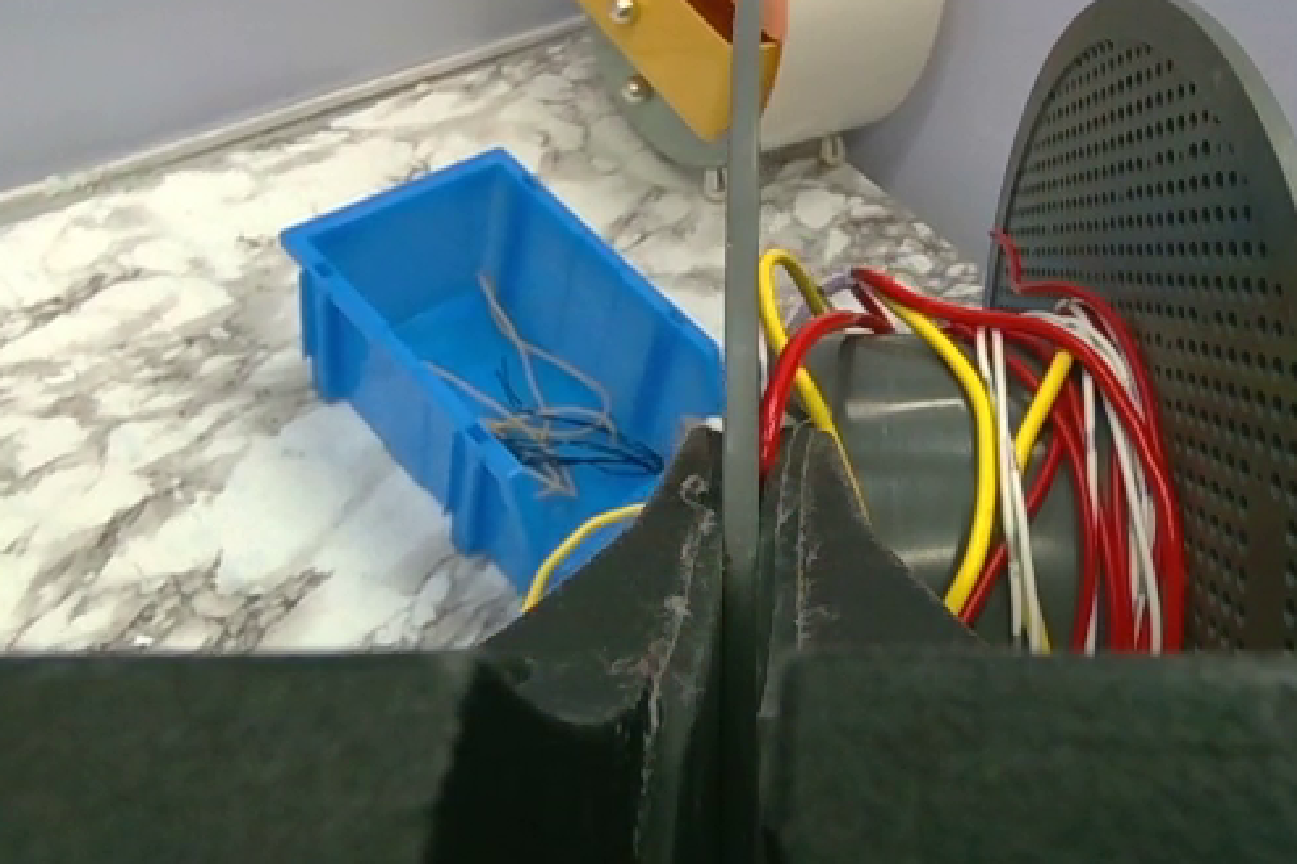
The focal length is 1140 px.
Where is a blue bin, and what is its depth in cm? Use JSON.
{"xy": [397, 256], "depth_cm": 69.0}
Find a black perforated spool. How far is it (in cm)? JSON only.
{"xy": [1161, 203], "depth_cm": 16.7}
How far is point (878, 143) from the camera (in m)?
1.039
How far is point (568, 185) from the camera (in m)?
0.880
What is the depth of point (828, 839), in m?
0.031
